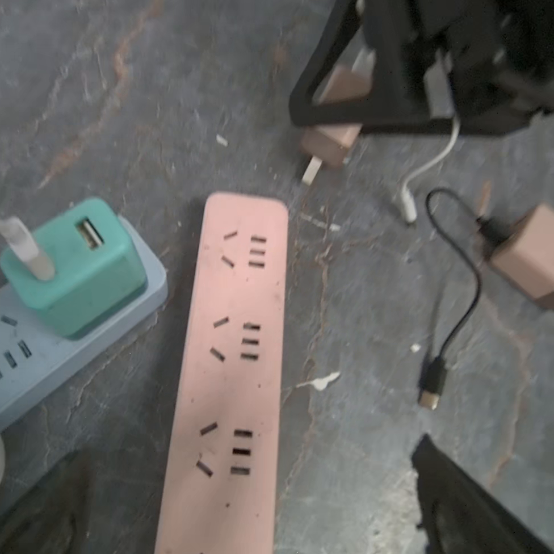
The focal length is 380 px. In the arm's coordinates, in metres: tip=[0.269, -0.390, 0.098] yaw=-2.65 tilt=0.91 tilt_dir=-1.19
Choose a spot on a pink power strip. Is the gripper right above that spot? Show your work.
Pink power strip: pixel (215, 532)
Where the gripper would land: (230, 455)
Offset right in the image ≈ -0.005 m
Offset up in the image ≈ -0.024 m
Image right, in the arm's axes = (cos(yaw), sin(yaw)) = (cos(-2.65), sin(-2.65)) = (-0.882, -0.472)
Image up, in the arm's axes = (-sin(yaw), cos(yaw)) = (0.472, -0.882)
Move = offset right · image right + offset up · image up = -0.005 · (-0.882, -0.472) + (-0.024) · (0.472, -0.882) = (-0.007, 0.024) m
Target = tip + move = (0.269, -0.390) + (-0.007, 0.024) = (0.262, -0.366) m
Length of the move = √((-0.007)² + 0.024²) = 0.025 m
Lined up (within 0.02 m)? 0.025 ≥ 0.02, so no
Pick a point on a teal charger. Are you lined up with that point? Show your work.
Teal charger: pixel (97, 281)
Where the gripper would land: (230, 455)
Offset right in the image ≈ -0.052 m
Offset up in the image ≈ 0.054 m
Image right, in the arm's axes = (cos(yaw), sin(yaw)) = (cos(-2.65), sin(-2.65)) = (-0.882, -0.472)
Image up, in the arm's axes = (-sin(yaw), cos(yaw)) = (0.472, -0.882)
Move = offset right · image right + offset up · image up = -0.052 · (-0.882, -0.472) + 0.054 · (0.472, -0.882) = (0.071, -0.023) m
Target = tip + move = (0.269, -0.390) + (0.071, -0.023) = (0.340, -0.413) m
Length of the move = √(0.071² + (-0.023)²) = 0.075 m
Lined up (within 0.02 m)? 0.075 ≥ 0.02, so no
